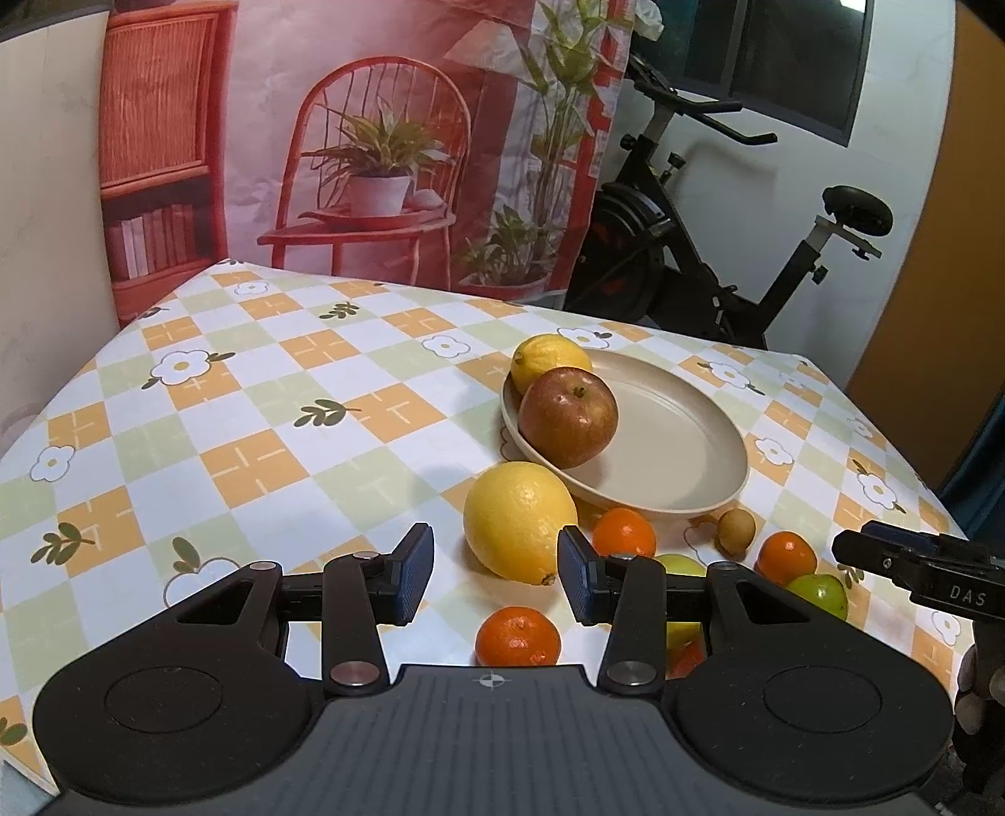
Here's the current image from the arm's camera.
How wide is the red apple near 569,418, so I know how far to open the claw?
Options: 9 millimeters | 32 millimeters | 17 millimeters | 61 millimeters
61 millimeters
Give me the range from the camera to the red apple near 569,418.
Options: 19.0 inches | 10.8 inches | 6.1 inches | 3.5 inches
10.8 inches
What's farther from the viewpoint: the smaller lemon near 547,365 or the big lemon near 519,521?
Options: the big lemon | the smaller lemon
the smaller lemon
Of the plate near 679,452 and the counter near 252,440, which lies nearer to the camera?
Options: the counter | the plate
the counter
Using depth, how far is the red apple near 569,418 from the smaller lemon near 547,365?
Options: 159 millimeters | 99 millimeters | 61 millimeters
61 millimeters
